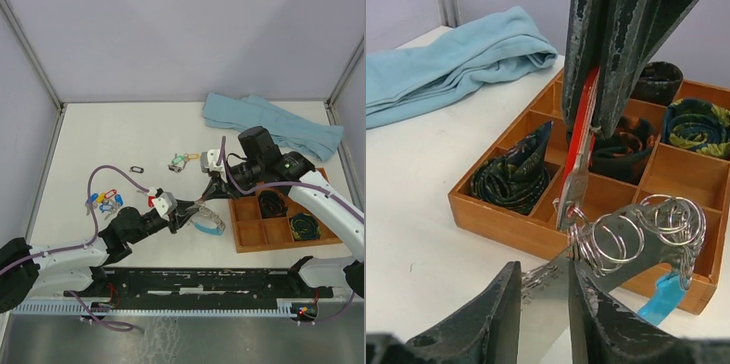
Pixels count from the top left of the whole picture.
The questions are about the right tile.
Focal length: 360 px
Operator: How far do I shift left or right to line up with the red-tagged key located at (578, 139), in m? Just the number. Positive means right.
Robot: 0.011
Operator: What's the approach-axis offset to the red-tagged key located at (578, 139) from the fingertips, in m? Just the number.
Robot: 0.010
